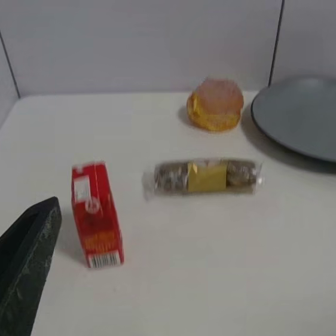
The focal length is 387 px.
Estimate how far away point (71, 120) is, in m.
0.56
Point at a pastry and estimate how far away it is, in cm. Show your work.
Pixel: (214, 104)
Opposite edges: (186, 105), (243, 105)
Size in pixels = 243 − 186 = 57 px
Real size ≈ 7.5 cm
Distance from the camera = focal length × real size ÷ size in pixels = 387 × 7.5 ÷ 57 = 50.9 cm
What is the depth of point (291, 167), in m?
0.47
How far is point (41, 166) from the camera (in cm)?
48.7
